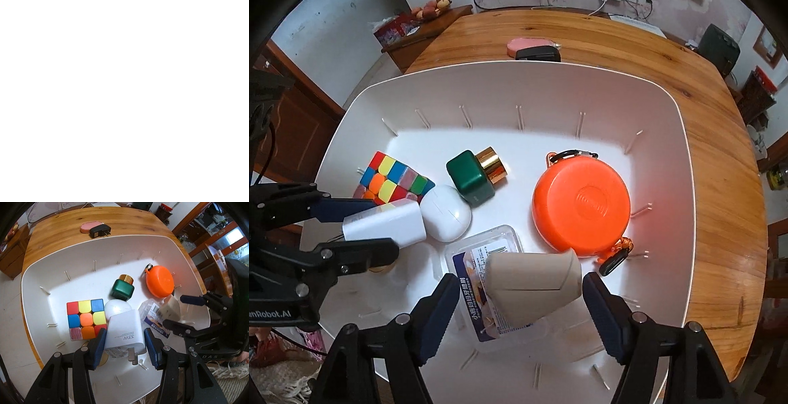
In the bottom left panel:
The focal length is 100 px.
depth to the white charger at (x=125, y=331): 103 millimetres
Distance (the surface at (x=114, y=329), the white charger at (x=125, y=331)): 15 millimetres
distance between the surface at (x=157, y=276) and the surface at (x=111, y=317): 126 millimetres
distance from camera to the surface at (x=62, y=295): 163 millimetres
measured depth of the surface at (x=120, y=360): 173 millimetres
distance between the surface at (x=120, y=360) and the surface at (x=186, y=272): 247 millimetres
distance camera to the surface at (x=157, y=276): 181 millimetres
the surface at (x=114, y=329) distance from viewpoint: 110 millimetres
